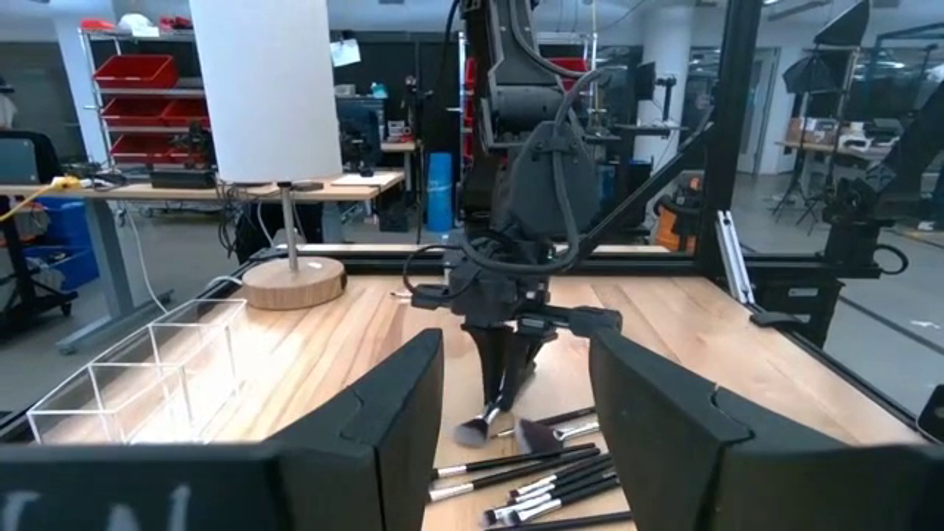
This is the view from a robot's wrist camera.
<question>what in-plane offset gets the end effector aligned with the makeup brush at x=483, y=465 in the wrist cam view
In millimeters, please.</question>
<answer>left 6, then down 199</answer>
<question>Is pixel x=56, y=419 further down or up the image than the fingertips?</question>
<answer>down</answer>
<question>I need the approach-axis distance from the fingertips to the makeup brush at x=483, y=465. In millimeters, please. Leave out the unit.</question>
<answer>184</answer>
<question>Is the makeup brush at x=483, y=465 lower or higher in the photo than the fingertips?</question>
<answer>lower</answer>
